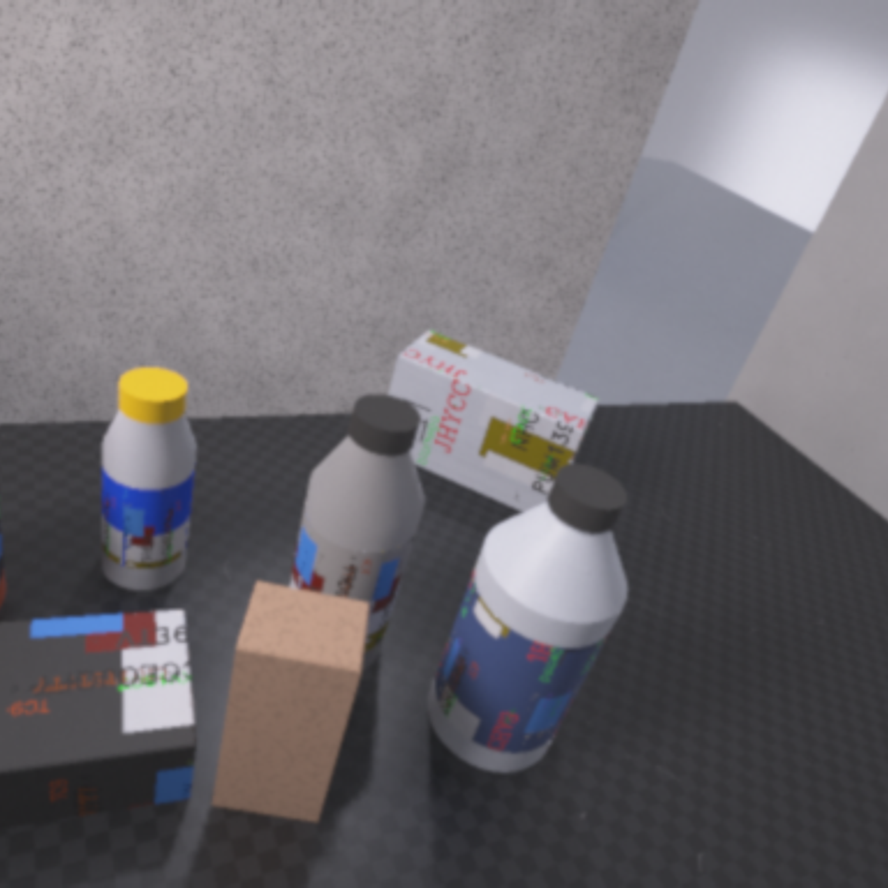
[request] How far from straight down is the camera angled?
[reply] approx. 58 degrees
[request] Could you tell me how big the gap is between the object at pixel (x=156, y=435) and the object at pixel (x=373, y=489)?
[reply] approx. 6 centimetres
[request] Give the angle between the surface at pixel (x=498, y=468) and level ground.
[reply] approx. 90 degrees
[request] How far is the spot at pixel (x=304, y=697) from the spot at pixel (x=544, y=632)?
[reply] approx. 10 centimetres
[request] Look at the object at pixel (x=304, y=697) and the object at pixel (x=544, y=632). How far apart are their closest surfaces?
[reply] approx. 5 centimetres
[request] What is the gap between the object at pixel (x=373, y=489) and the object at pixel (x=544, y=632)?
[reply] approx. 3 centimetres
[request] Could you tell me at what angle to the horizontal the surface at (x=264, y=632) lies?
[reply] approx. 0 degrees
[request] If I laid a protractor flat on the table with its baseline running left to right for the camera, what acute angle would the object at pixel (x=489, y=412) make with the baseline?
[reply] approx. 21 degrees
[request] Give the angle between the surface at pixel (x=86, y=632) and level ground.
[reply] approx. 0 degrees
